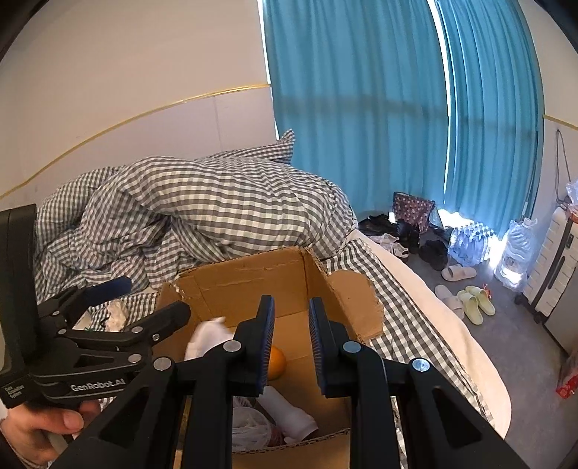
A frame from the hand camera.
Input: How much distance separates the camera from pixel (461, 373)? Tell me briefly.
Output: Maybe 8.9 inches.
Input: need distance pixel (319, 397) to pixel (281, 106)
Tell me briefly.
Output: It's about 57.2 inches.
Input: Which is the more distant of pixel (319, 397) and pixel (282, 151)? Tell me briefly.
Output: Pixel (282, 151) is the farther one.
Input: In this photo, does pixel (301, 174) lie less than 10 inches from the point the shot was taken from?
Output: nope
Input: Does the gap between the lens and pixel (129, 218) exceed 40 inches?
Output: nope
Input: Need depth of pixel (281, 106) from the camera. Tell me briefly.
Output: I'd estimate 50.6 inches.
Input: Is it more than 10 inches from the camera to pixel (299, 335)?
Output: yep
